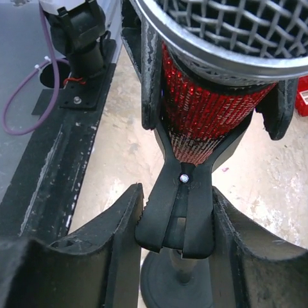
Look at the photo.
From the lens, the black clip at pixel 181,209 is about 12 centimetres away.
